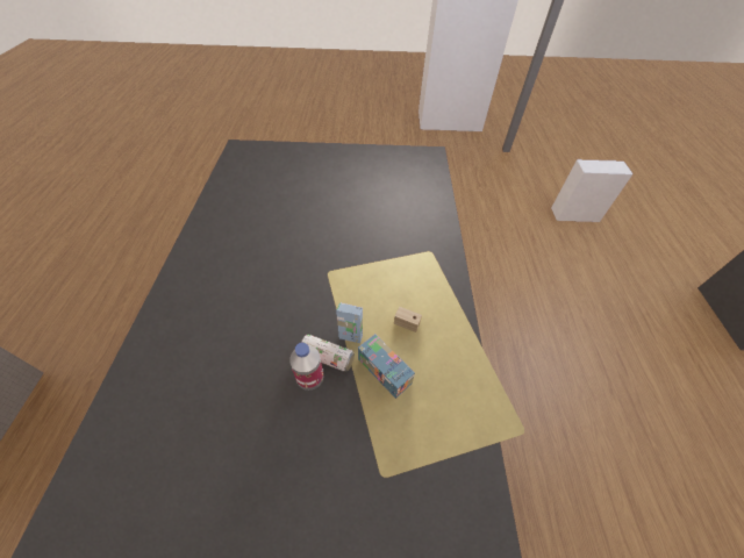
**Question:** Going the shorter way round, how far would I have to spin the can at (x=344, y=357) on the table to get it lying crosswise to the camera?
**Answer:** 21 degrees

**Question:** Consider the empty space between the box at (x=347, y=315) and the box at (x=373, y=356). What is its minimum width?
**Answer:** 30mm

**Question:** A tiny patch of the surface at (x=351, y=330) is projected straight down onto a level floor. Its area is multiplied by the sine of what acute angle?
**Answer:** 0 degrees

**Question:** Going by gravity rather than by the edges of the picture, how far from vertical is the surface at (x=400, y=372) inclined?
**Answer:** 90 degrees

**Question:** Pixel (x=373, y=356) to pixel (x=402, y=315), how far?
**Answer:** 157mm

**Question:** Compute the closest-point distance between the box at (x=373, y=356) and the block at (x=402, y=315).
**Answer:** 88mm

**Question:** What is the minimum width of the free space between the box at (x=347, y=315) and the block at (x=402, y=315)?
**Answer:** 94mm

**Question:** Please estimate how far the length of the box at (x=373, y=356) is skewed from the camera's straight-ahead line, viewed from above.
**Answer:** 44 degrees

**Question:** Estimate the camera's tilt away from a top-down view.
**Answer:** 39 degrees

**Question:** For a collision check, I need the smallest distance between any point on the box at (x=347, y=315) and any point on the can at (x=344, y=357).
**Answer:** 35mm

